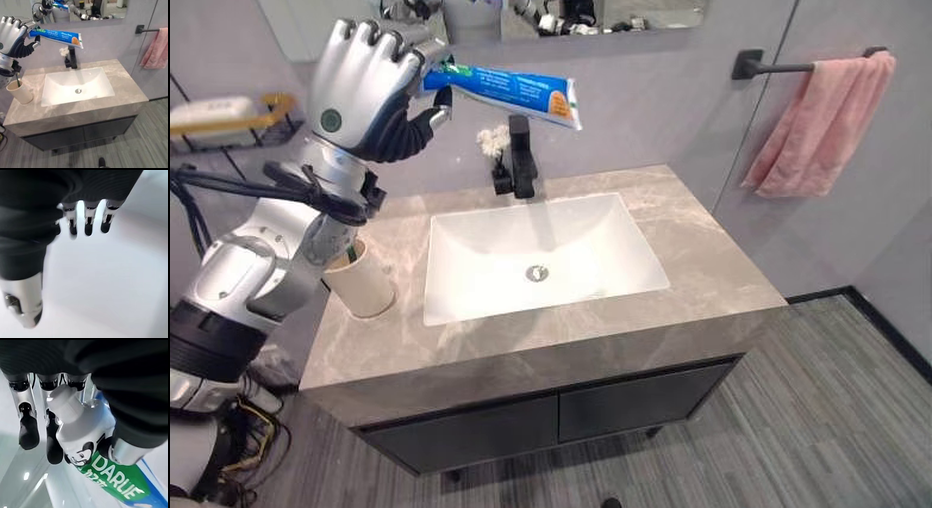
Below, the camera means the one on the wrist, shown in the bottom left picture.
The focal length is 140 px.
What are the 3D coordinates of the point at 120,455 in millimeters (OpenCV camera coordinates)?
(25, 22, 101)

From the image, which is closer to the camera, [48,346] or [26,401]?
[48,346]

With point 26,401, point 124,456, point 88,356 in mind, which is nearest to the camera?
point 88,356

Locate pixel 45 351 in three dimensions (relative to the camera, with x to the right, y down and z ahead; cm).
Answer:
(-1.8, -3.3, 6.5)

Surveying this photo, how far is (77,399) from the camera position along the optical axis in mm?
105

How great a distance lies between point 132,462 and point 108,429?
1.16 inches

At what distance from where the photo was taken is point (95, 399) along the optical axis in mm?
115

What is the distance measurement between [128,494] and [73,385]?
4.74 inches

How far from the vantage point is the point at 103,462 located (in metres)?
0.131

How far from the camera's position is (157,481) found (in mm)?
154

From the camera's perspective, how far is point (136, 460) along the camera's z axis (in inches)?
4.10

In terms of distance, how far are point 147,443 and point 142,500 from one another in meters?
0.102

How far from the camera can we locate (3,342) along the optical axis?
0.061m

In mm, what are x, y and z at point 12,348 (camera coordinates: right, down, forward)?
(-33, -35, 64)

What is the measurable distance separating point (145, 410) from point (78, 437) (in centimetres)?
5.3

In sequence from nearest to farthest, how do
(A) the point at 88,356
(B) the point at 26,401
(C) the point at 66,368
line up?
(A) the point at 88,356 < (C) the point at 66,368 < (B) the point at 26,401

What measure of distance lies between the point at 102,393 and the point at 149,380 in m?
0.024

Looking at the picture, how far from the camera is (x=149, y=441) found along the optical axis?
0.079 metres

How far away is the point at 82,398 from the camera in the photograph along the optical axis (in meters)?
0.142

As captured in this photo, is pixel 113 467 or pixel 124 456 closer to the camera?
pixel 124 456

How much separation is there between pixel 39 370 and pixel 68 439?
0.164 feet

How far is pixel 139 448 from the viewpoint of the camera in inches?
3.54

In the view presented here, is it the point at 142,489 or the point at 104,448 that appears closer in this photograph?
the point at 104,448
